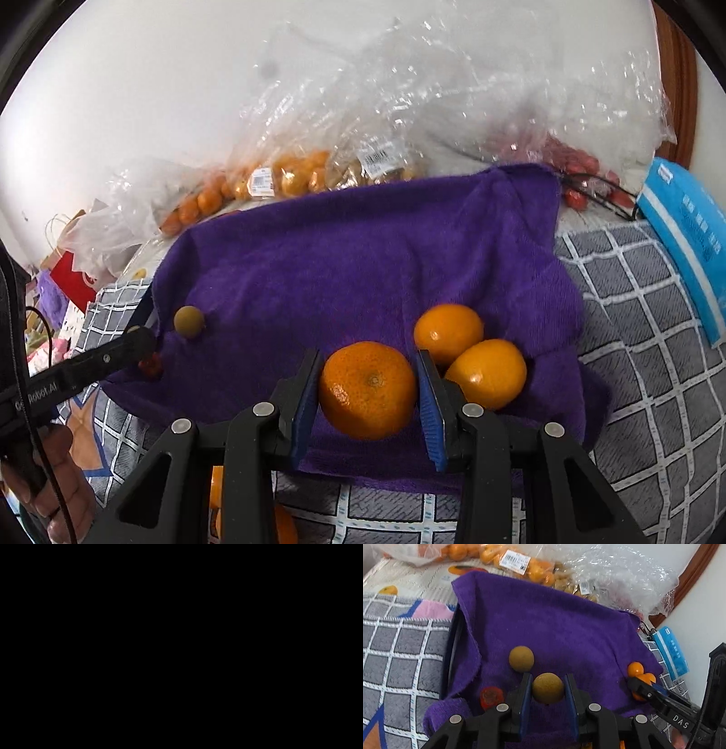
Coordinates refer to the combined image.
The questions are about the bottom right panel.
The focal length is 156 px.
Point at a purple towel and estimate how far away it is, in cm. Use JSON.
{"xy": [550, 624], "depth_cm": 23.5}
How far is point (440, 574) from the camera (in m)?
0.20
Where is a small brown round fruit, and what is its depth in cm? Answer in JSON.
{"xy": [548, 687], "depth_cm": 10.6}
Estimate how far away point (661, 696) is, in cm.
13.6
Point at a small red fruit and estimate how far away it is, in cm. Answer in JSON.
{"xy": [491, 697], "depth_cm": 11.4}
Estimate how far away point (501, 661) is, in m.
0.16
